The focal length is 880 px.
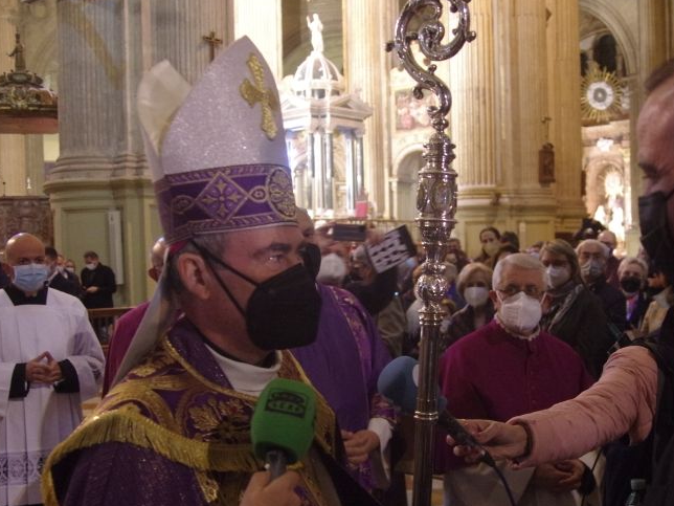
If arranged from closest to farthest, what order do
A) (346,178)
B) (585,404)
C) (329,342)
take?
1. (585,404)
2. (329,342)
3. (346,178)

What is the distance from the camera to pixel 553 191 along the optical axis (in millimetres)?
16768

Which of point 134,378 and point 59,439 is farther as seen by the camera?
point 59,439

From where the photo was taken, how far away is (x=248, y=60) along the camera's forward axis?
2.25 metres

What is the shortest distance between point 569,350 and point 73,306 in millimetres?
2776

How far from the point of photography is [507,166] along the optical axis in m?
16.0

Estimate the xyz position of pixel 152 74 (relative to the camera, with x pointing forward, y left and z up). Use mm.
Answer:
(2268, 460, 443)

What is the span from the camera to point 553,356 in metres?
3.63

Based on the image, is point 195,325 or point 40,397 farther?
point 40,397

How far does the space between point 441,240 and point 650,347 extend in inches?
30.7

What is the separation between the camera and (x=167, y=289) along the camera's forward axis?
2.10m

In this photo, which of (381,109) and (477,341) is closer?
(477,341)

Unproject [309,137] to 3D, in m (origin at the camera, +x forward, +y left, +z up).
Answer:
(21.87, 0.66, 2.81)

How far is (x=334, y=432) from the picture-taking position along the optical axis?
7.19 feet

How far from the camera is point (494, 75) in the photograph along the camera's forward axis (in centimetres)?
1608

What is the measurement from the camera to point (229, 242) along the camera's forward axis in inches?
82.0

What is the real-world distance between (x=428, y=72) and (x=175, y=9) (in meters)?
7.87

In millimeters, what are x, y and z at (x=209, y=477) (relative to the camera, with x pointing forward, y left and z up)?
(1814, 263, -464)

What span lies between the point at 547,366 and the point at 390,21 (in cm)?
2502

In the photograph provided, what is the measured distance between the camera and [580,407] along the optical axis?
254 centimetres

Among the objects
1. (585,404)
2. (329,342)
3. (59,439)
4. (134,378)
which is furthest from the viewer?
(59,439)

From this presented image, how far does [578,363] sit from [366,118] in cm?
2120

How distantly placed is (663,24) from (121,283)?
1855 cm
